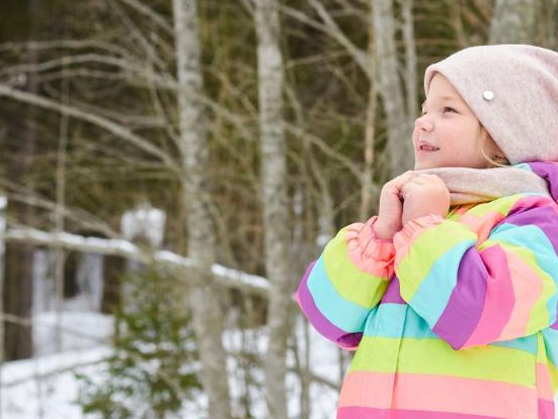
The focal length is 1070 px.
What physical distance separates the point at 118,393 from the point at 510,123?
782cm

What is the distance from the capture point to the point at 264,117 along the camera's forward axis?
515 cm

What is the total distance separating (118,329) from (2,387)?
1.24m

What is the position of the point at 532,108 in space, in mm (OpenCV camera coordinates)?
(420, -168, 1762)

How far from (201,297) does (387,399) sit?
392 cm

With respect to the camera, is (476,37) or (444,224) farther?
(476,37)

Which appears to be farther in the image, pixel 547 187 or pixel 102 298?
pixel 102 298

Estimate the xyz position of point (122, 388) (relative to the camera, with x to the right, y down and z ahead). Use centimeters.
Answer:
(-131, 149, 901)

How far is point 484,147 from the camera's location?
1805mm

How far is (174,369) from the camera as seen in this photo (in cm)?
710

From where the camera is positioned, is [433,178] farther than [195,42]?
No

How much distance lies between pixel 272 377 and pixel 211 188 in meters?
1.20

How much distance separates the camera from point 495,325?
161 centimetres

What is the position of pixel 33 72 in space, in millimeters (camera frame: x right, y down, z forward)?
(-2946, -1646, 13046)

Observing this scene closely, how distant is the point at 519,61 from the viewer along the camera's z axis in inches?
70.7

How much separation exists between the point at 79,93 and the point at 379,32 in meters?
9.75

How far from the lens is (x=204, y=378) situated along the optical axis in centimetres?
558

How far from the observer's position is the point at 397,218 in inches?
68.9

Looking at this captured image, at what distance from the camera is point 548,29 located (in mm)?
4141

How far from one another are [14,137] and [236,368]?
29.2 feet

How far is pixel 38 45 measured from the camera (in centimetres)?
744

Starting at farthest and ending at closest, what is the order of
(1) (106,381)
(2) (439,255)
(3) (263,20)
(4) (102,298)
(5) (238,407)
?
(4) (102,298), (1) (106,381), (5) (238,407), (3) (263,20), (2) (439,255)

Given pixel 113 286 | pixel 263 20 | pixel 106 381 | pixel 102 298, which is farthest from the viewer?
pixel 102 298
